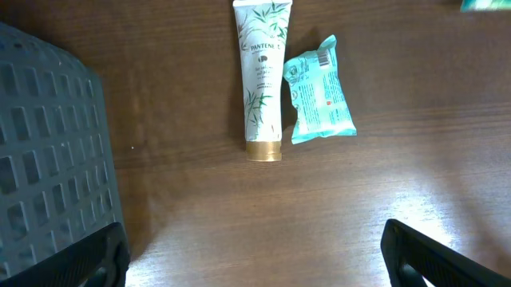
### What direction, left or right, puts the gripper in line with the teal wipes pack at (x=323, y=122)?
That's right.

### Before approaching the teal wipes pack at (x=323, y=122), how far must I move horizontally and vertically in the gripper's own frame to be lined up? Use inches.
The alignment correction needed for the teal wipes pack at (x=323, y=122) in the gripper's frame is 3.4 inches to the right and 2.0 inches down.

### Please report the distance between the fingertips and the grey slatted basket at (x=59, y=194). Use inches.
9.4 inches from the fingertips.

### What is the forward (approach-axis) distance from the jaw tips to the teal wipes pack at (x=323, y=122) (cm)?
24.4 centimeters ahead.

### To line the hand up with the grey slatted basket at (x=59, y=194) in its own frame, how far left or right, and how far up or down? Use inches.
You'd move 7.3 inches to the left and 3.1 inches down.

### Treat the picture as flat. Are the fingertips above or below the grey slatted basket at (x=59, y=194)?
In the picture, the fingertips are below the grey slatted basket at (x=59, y=194).

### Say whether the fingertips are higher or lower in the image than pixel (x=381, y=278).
In the image, the fingertips appear higher than pixel (x=381, y=278).

